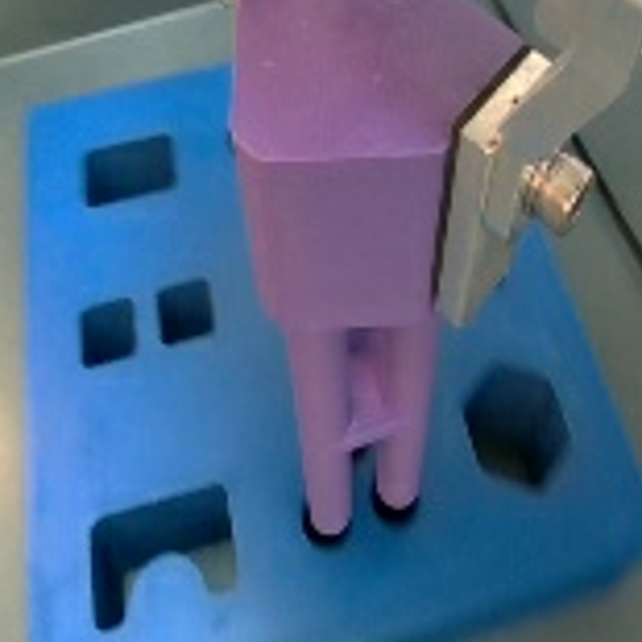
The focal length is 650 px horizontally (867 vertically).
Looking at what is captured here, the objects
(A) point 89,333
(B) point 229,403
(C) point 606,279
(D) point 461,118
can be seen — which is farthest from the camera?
(C) point 606,279

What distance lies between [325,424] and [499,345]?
0.114m

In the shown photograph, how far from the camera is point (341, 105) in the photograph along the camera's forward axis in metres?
0.126

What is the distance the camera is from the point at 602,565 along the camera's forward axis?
23.2cm

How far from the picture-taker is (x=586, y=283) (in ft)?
1.120

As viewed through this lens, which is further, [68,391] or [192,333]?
[192,333]

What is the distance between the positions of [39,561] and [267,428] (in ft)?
0.290

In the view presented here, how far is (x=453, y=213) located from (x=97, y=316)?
19.6 centimetres

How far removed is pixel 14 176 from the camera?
370 mm

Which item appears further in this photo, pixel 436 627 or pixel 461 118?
pixel 436 627

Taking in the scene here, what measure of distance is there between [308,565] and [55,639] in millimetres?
88

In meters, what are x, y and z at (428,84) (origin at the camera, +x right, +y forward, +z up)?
(0.021, 0.127, 0.035)

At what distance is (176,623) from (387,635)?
0.238 feet

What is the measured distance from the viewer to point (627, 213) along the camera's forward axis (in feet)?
1.152

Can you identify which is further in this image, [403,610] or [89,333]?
[89,333]

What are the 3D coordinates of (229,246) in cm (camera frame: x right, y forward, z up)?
(-4.0, 28.8, 2.5)

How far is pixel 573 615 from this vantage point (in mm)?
272

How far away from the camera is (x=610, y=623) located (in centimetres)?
27.0

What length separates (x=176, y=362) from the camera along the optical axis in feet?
0.867

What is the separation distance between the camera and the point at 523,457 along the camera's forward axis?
296mm

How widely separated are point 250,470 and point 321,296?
115 mm

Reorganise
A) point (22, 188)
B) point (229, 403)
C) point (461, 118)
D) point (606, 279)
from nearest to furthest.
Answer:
point (461, 118)
point (229, 403)
point (606, 279)
point (22, 188)

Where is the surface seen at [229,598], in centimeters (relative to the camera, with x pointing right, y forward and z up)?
(-3.2, 22.6, -7.3)
